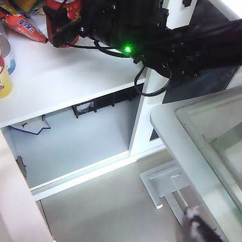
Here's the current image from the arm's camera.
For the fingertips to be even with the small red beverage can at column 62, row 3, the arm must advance 43.6 centimeters.
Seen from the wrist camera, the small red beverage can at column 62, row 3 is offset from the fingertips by 5.5 centimeters to the left.
